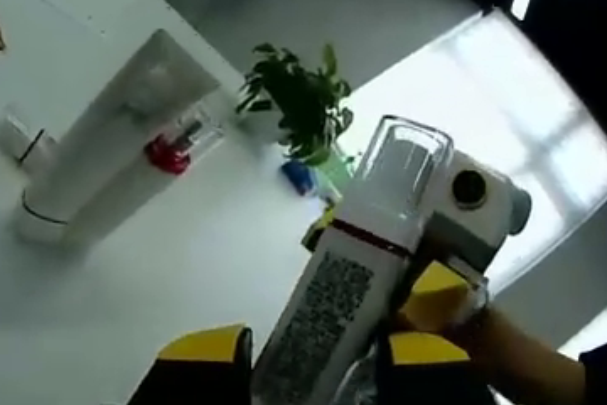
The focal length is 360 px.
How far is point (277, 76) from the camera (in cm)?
102.7
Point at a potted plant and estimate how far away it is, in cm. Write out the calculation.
Location: (302, 100)
Opposite edges: (238, 105), (343, 105)
Size in pixels = 343 - 238 = 105 px
Actual size ≈ 31.8 cm
Depth = focal length * actual size / size in pixels = 360 * 31.8 / 105 = 109.0 cm
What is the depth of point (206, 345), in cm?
9.7
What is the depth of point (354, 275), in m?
0.10
